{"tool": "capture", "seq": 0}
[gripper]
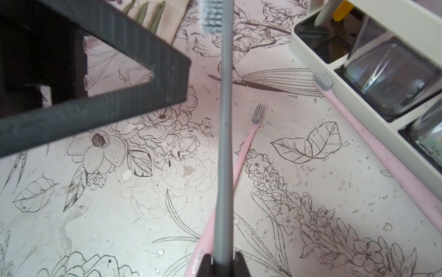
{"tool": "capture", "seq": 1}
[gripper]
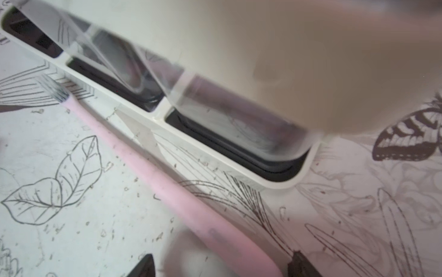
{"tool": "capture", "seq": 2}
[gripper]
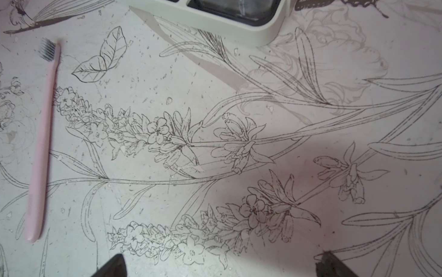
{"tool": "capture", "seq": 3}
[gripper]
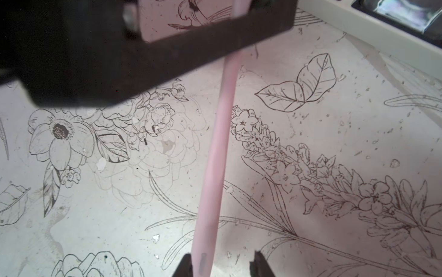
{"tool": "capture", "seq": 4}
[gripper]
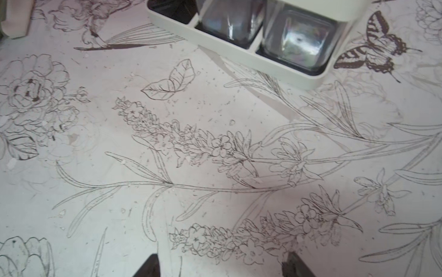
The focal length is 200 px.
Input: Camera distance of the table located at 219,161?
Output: Approximately 204 mm
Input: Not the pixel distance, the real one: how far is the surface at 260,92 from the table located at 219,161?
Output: Approximately 84 mm
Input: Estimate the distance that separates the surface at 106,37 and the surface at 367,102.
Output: Approximately 318 mm
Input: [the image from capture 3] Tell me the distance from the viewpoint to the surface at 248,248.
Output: Approximately 153 mm
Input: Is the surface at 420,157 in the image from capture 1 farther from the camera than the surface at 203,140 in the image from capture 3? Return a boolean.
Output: False
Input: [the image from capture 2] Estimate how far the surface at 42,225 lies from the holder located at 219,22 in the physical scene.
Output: Approximately 233 mm
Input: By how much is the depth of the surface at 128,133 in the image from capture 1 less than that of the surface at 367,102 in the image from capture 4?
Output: 81 mm
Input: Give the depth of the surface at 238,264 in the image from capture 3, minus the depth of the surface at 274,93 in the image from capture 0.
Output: -80 mm
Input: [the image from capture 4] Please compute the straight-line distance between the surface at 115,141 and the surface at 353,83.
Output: Approximately 262 mm
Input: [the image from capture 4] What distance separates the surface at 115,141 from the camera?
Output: Approximately 222 mm
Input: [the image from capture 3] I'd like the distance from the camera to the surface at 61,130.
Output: Approximately 221 mm
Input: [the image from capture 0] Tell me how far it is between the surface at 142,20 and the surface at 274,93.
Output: Approximately 229 mm
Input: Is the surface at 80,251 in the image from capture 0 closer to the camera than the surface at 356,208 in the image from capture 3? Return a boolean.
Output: False
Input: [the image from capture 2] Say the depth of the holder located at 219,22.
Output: Approximately 166 mm
